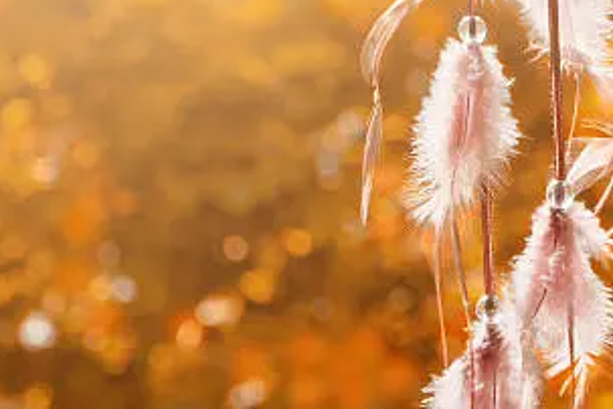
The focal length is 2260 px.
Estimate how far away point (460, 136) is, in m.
0.755
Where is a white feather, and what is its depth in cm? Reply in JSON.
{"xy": [462, 132], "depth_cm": 75.5}
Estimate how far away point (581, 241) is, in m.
0.752
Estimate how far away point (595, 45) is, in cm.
76.6
